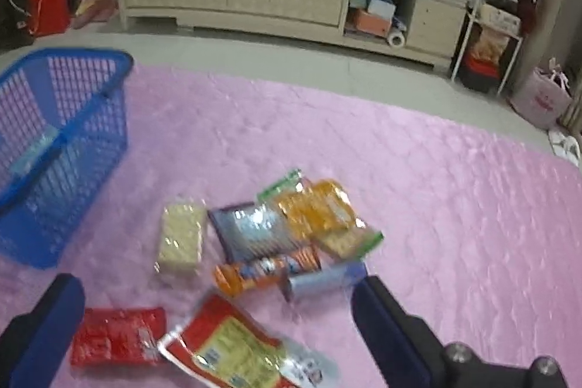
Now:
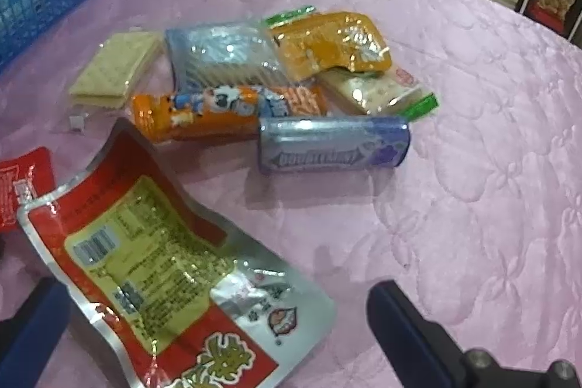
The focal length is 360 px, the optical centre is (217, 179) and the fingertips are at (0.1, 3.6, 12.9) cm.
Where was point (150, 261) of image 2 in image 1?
[245, 361]
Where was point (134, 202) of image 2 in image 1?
[225, 331]
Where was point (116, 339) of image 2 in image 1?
out of view
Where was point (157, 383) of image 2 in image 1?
out of view
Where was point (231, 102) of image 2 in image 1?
[272, 271]
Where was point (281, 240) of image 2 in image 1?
[305, 337]
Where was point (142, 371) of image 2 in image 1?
out of view
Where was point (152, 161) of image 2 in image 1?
[233, 307]
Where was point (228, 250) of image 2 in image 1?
[282, 348]
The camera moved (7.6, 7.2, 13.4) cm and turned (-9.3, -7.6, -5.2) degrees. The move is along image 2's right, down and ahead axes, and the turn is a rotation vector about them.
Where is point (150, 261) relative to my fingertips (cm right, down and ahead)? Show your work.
In image 1: (245, 361)
Lens distortion: noticeable, but triangulation still works here
Without the rotation = (245, 361) rotated by (9.3, 7.6, 5.2) degrees = (277, 299)
Shift in x = 277 − 150 = 127 px
Pixels from centre = 277 − 217 = 60 px
Depth = (focal length × move right − pixels from centre × move ahead) ÷ shift = (360 × 7.6 − 60 × 13.4) ÷ 127 = (2736 − 804) ÷ 127 = 1932 ÷ 127 = 15.2 cm
Right of the camera = (x − centre x) × depth ÷ focal length = (150 − 217) × 15.2 ÷ 360 = -2.8 cm
Down from the camera = (y − centre y) × depth ÷ focal length = (261 − 179) × 15.2 ÷ 360 = 3.5 cm
Offset = (right, down, depth) − fingertips = (-2.8, 3.5, 15.2) − (0.1, 3.6, 12.9) = (-2.9, -0.1, 2.3) cm
Between the fingers? no
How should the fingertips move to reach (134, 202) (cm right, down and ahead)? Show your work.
In image 1: (225, 331)
Lens distortion: small
Without the rotation = (225, 331) rotated by (9.3, 7.6, 5.2) degrees = (261, 269)
Shift in x = 261 − 134 = 127 px
Pixels from centre = 261 − 217 = 44 px
Depth = (focal length × move right − pixels from centre × move ahead) ÷ shift = (360 × 7.6 − 44 × 13.4) ÷ 127 = (2736 − 589.6) ÷ 127 = 2146.4 ÷ 127 = 16.9 cm
Right of the camera = (x − centre x) × depth ÷ focal length = (134 − 217) × 16.9 ÷ 360 = -3.9 cm
Down from the camera = (y − centre y) × depth ÷ focal length = (202 − 179) × 16.9 ÷ 360 = 1.1 cm
Offset = (right, down, depth) − fingertips = (-3.9, 1.1, 16.9) − (0.1, 3.6, 12.9) = (-4.0, -2.5, 4.0) cm
Between the fingers? no
